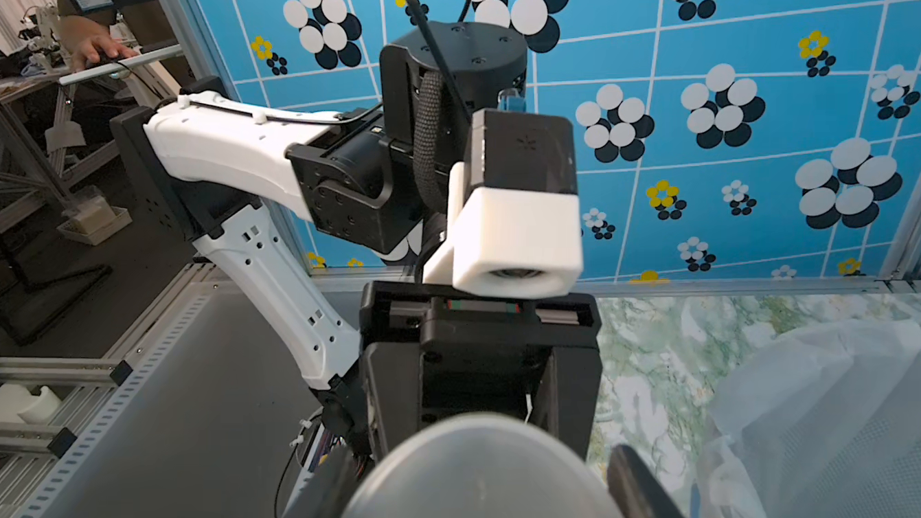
### Would cropping away the left half of the photo leave the part of the white bag at (901, 458) in it?
yes

### Of the two sideways gaps around the white bag at (901, 458), is the gap to the left border the larger one?
yes

